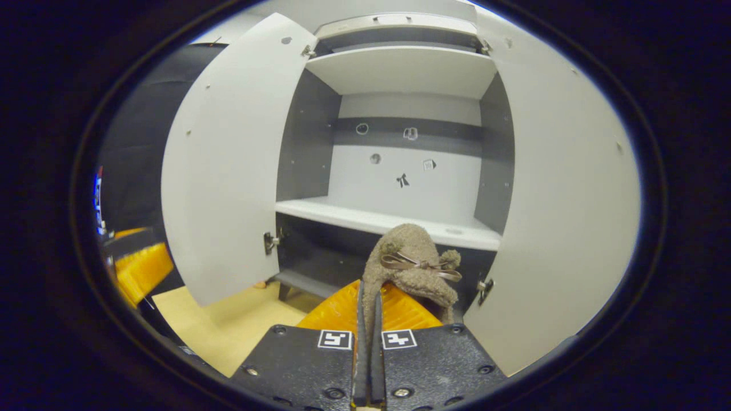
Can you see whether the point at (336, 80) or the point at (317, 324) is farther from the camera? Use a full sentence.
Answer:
In terms of distance to the camera, between the point at (336, 80) and the point at (317, 324) the larger belongs to the point at (336, 80).
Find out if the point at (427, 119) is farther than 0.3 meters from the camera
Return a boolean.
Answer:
true
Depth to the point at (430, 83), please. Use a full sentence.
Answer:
The distance from the camera to the point at (430, 83) is 0.392 meters.
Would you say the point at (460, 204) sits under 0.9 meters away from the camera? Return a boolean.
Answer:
true
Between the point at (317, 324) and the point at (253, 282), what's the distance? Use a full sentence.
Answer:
The estimated distance from the point at (253, 282) to the point at (317, 324) is 0.363 meters.
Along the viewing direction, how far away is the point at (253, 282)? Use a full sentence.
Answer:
From the viewpoint of this photo, the point at (253, 282) is 0.330 meters away.
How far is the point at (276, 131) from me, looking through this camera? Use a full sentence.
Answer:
In this image, the depth of the point at (276, 131) is roughly 0.332 meters.
